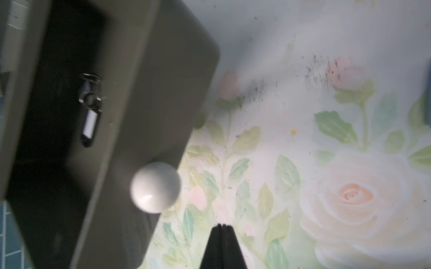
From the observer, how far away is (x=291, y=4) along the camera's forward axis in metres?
0.242

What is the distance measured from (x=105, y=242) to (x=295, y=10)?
0.320m

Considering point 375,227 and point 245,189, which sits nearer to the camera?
point 375,227

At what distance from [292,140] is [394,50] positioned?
0.140 meters

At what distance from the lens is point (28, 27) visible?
0.122m

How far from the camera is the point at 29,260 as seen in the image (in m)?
0.123

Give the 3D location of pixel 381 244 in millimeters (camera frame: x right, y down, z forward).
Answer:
(178, 110, 173)

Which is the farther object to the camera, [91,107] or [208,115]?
[208,115]

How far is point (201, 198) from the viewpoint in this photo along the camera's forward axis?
11.45 inches

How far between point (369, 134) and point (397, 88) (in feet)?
0.173

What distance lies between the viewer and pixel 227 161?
0.892 feet

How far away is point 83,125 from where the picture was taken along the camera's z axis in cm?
18.9

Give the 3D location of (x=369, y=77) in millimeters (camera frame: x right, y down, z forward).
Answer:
(179, -61, 192)

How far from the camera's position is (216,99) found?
29.1 centimetres

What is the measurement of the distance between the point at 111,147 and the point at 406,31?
296 mm

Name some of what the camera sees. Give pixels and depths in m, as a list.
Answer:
- white knob (155,187): 0.093 m
- keys (90,112): 0.172 m

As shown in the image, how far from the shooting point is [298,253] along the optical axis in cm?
21.1

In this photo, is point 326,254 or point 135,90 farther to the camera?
point 326,254
